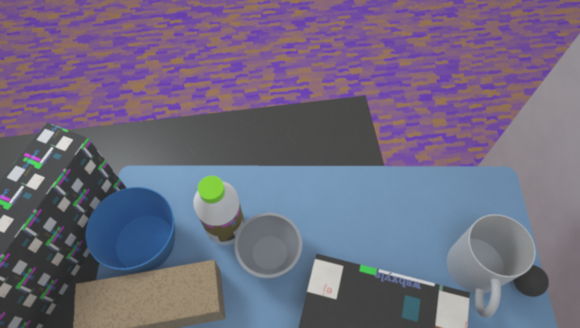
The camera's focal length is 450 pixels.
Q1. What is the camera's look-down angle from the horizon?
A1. 62°.

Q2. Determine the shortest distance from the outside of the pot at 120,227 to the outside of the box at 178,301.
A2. 0.2 inches.

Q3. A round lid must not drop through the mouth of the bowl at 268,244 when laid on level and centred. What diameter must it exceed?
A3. 3.1 inches.

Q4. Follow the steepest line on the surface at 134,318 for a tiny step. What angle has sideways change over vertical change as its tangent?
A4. 90°.

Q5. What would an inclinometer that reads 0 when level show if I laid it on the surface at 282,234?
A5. 55°.

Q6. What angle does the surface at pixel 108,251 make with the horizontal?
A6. 76°.

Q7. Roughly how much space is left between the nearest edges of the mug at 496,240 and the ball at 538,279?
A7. 0.3 inches.

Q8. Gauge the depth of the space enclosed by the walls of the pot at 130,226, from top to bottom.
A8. 2.5 inches.

